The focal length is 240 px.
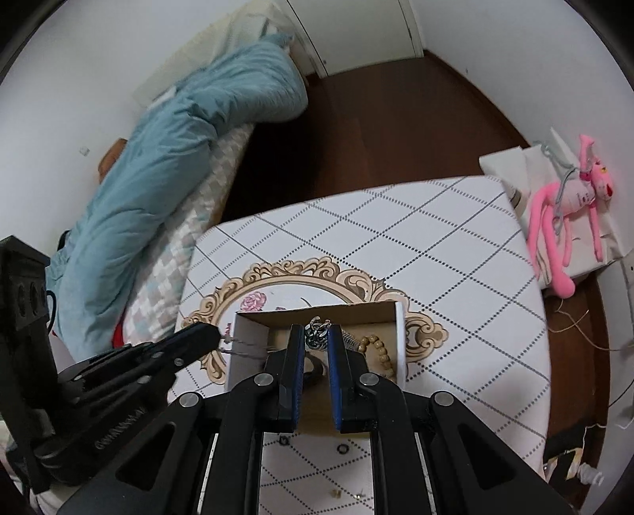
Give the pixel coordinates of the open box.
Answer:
(317,317)

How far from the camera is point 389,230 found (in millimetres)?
310

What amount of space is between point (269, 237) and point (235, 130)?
55.2 cm

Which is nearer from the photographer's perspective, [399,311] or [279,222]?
[399,311]

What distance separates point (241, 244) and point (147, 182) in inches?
11.01

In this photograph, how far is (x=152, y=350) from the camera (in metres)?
0.122

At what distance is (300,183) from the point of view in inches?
43.37

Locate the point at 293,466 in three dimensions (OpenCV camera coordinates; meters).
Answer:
(-0.025, 0.244, 0.223)

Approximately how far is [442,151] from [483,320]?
944 mm

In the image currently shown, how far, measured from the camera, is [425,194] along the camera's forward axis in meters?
0.309

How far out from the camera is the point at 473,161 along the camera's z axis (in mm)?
793

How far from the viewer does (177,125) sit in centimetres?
46.5

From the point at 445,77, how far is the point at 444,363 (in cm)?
182.1

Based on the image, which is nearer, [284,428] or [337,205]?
[284,428]

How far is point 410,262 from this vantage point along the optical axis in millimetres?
280

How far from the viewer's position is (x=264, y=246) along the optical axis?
1.265 ft

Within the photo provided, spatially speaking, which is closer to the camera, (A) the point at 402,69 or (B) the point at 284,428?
(B) the point at 284,428

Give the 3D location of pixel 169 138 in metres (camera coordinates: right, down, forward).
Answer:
(-0.352, -0.314, 0.450)
